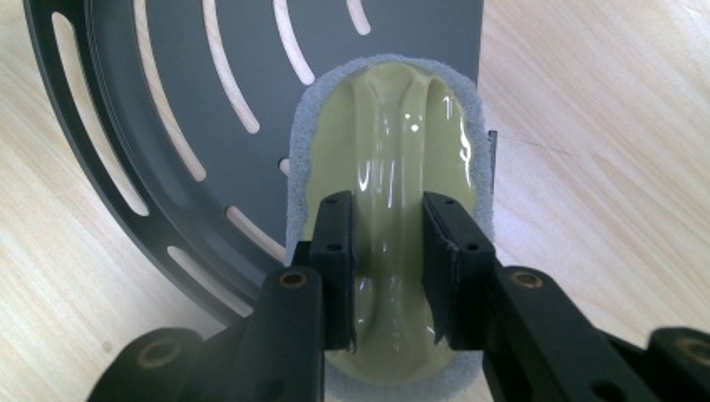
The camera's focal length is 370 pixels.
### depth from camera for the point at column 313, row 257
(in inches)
3.0 inches

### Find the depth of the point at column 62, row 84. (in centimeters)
17.7 centimeters

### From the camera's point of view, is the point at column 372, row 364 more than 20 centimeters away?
no

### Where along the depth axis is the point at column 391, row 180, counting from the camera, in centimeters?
9.6 centimeters

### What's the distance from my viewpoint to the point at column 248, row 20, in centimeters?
20.1 centimeters

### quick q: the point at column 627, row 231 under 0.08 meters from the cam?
no

